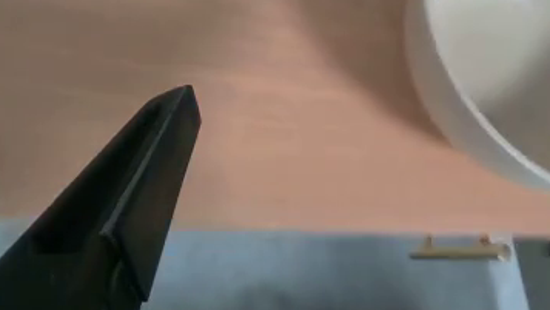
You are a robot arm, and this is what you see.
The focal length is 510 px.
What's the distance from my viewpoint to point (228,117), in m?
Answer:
0.189 metres.
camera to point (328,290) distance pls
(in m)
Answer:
0.988 metres.
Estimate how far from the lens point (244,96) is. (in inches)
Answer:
7.5 inches.
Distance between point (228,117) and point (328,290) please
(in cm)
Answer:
85.5 centimetres.
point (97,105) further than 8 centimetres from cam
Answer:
Yes.
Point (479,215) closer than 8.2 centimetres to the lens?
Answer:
No.
